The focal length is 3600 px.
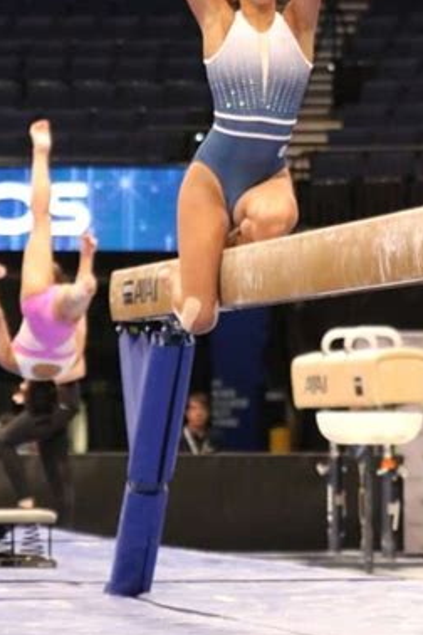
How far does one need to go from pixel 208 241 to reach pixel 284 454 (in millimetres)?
14267

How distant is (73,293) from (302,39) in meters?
5.75

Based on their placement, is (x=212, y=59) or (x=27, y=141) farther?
(x=27, y=141)

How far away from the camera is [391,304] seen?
26199 millimetres

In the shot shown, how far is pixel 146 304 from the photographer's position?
31.5 ft

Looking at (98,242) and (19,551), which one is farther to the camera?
(98,242)

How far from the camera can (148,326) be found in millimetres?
9784

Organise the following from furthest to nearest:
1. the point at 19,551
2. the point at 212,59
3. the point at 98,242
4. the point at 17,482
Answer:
the point at 98,242, the point at 17,482, the point at 19,551, the point at 212,59

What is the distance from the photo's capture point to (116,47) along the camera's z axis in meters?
31.4

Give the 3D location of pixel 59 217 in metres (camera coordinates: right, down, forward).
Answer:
(-1.15, -0.76, 27.37)

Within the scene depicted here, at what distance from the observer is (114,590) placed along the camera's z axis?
32.4 feet

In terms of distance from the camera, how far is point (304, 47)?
31.4ft

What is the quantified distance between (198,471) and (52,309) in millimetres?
7771

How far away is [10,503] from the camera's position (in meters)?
22.5

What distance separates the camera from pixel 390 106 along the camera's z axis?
29731 millimetres

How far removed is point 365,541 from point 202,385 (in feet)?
55.4

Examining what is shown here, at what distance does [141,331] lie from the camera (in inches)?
388

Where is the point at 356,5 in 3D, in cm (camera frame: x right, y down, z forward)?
(144, -308, 3558)

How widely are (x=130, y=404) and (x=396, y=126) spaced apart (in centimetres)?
1921

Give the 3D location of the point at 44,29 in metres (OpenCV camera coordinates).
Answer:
(-1.50, -2.59, 32.38)

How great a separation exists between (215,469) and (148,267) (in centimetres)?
1345

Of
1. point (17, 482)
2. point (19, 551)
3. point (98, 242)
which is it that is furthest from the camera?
point (98, 242)
